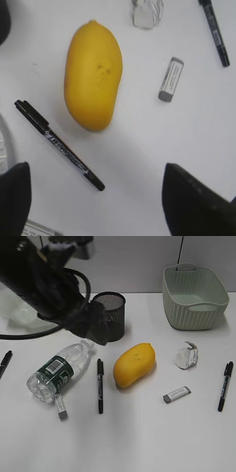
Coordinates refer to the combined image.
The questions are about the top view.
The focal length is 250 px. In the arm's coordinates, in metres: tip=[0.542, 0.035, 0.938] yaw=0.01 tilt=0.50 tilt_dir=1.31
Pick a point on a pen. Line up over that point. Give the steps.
Pen: at (59, 145)
Where the gripper would land: (72, 162)
Gap right in the image ≈ -0.015 m
Gap up in the image ≈ 0.018 m
Image right, in the arm's axes = (cos(yaw), sin(yaw)) = (cos(0.01), sin(0.01)) = (1.000, 0.010)
Image up, in the arm's axes = (-sin(yaw), cos(yaw)) = (-0.010, 1.000)
Move = gap right × image right + gap up × image up = -0.015 × (1.000, 0.010) + 0.018 × (-0.010, 1.000) = (-0.015, 0.018) m
Target = tip + move = (0.542, 0.035) + (-0.015, 0.018) = (0.527, 0.053) m
Length of the move = √((-0.015)² + 0.018²) = 0.023 m
Lined up already (within 0.02 m)? 0.023 ≥ 0.02, so no
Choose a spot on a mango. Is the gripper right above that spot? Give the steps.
Mango: at (93, 74)
Where the gripper would land: (72, 162)
Gap right in the image ≈ 0.016 m
Gap up in the image ≈ 0.088 m
Image right, in the arm's axes = (cos(yaw), sin(yaw)) = (cos(0.01), sin(0.01)) = (1.000, 0.010)
Image up, in the arm's axes = (-sin(yaw), cos(yaw)) = (-0.010, 1.000)
Move = gap right × image right + gap up × image up = 0.016 × (1.000, 0.010) + 0.088 × (-0.010, 1.000) = (0.015, 0.088) m
Target = tip + move = (0.542, 0.035) + (0.015, 0.088) = (0.557, 0.123) m
Length of the move = √(0.015² + 0.088²) = 0.089 m
Lined up (within 0.02 m)? 0.089 ≥ 0.02, so no
